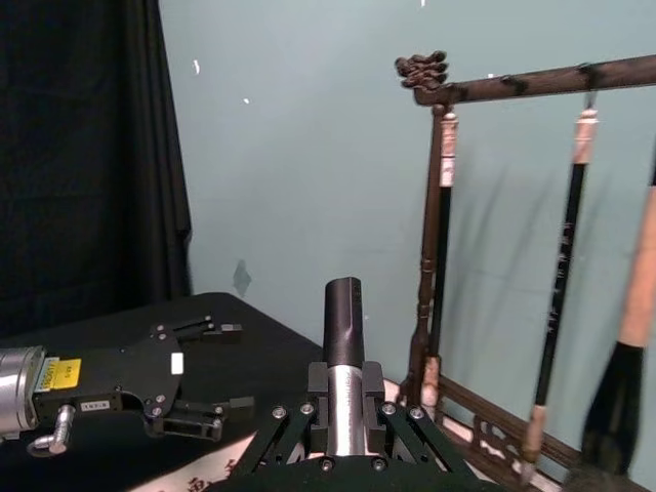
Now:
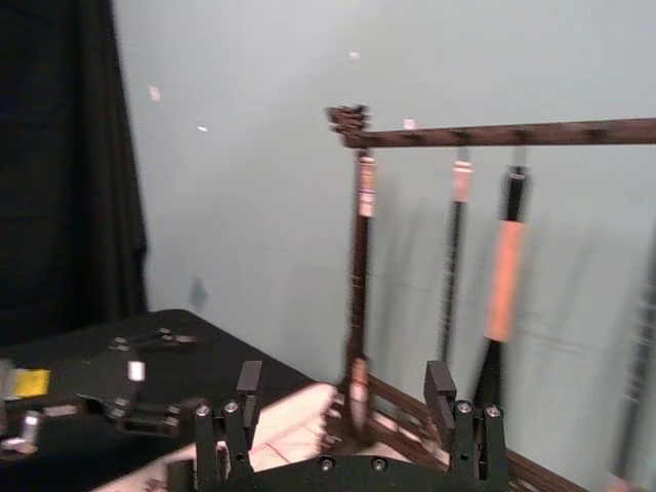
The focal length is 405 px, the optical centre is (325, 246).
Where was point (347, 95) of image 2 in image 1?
[415, 48]
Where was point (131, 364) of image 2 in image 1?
[171, 355]
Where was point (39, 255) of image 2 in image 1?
[84, 236]
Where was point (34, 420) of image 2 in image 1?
[65, 416]
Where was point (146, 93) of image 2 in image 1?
[186, 67]
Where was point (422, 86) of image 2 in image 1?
[508, 31]
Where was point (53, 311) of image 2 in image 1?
[99, 292]
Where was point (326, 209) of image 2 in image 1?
[383, 184]
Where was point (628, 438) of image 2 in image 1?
out of view
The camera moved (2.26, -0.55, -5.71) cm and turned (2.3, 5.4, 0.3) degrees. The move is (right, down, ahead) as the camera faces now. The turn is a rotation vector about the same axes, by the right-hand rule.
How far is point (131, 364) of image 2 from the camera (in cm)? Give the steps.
In image 1: (171, 355)
Lens distortion: small
Corrected for the turn = (171, 355) rotated by (-2.3, -5.4, -0.3) degrees = (124, 379)
Disparity in y = 379 − 364 = 15 px
Pixels from centre = 379 − 246 = 133 px
Depth = (focal length × move down − pixels from centre × move ahead) ÷ disparity = (405 × (-0.55) − 133 × (-5.71)) ÷ 15 = (-222.75 − (-759.43)) ÷ 15 = 536.68 ÷ 15 = 35.8 cm
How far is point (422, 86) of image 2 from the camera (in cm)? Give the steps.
In image 1: (508, 31)
Lens distortion: small
Corrected for the turn = (508, 31) rotated by (-2.3, -5.4, -0.3) degrees = (460, 58)
Disparity in x = 460 − 422 = 38 px
Pixels from centre = 460 − 325 = 135 px
Depth = (focal length × move right − pixels from centre × move ahead) ÷ disparity = (405 × 2.26 − 135 × (-5.71)) ÷ 38 = (915.3 − (-770.85)) ÷ 38 = 1686.15 ÷ 38 = 44.4 cm
